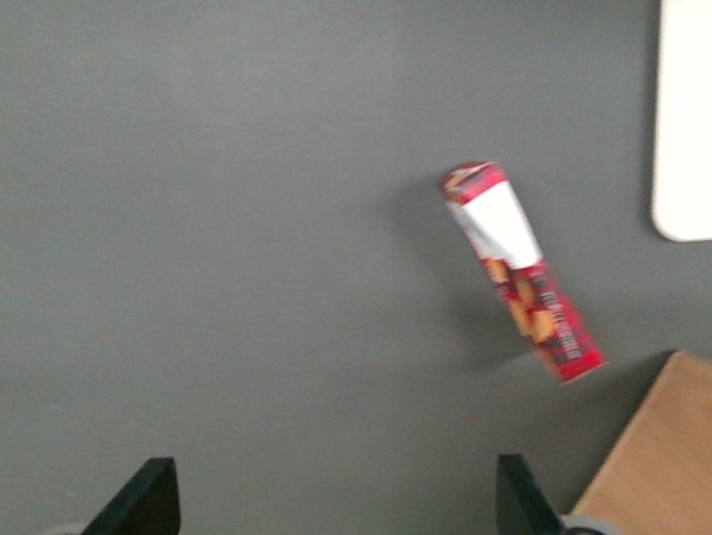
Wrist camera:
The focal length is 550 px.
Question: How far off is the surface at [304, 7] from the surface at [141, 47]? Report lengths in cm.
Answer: 16.4 centimeters

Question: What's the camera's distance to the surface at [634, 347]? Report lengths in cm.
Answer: 57.3 centimeters

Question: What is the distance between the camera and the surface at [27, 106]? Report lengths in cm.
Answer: 55.9 centimeters

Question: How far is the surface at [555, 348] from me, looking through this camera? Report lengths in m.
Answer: 0.474 meters

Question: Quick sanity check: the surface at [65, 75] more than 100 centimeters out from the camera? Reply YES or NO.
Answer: NO

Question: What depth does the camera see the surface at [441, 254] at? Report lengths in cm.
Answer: 56.6 centimeters

